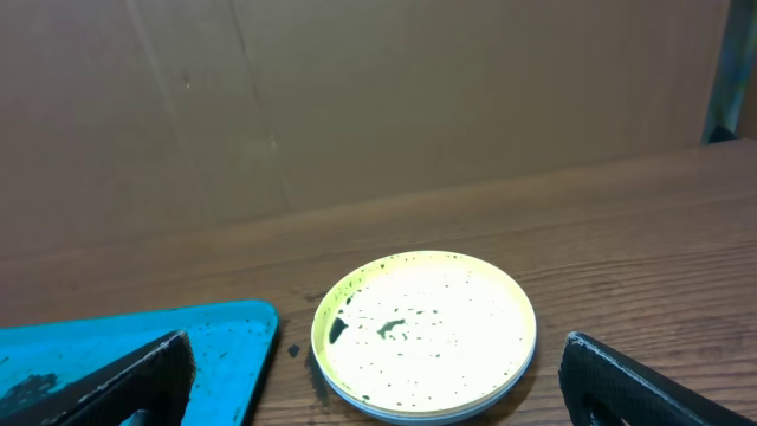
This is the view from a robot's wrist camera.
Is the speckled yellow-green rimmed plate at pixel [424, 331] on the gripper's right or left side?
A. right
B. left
A
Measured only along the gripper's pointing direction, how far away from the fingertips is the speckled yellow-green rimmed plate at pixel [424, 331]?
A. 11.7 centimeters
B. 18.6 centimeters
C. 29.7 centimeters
B
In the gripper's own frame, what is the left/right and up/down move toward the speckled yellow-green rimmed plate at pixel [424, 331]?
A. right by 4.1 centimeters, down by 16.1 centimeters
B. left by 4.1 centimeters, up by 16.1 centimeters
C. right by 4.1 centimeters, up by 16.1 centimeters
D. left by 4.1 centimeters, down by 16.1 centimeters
A
